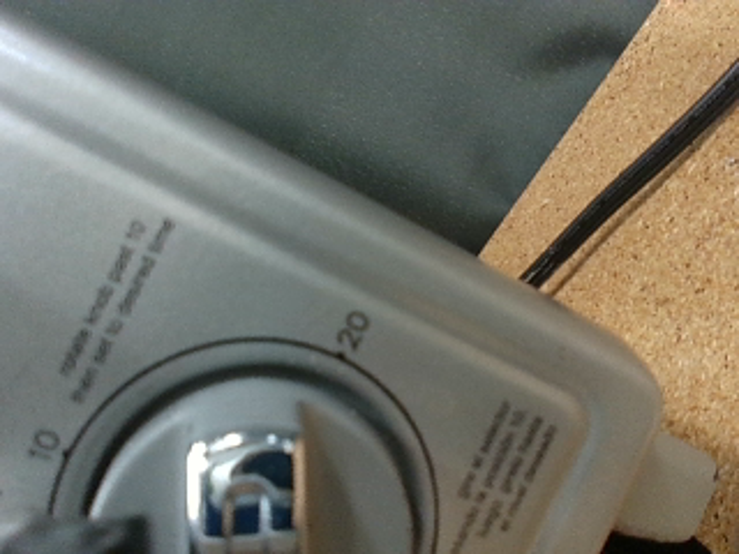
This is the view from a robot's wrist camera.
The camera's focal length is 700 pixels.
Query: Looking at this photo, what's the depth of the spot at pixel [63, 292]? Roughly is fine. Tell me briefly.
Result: 7 cm.
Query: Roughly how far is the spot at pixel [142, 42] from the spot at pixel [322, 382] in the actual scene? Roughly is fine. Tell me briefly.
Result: Looks like 28 cm.
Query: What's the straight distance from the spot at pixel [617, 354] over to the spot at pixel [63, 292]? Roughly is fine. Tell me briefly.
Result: It's about 7 cm.
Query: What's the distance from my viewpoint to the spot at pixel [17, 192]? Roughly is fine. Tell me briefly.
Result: It's about 7 cm away.
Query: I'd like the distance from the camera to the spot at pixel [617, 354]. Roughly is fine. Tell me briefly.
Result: Around 9 cm.
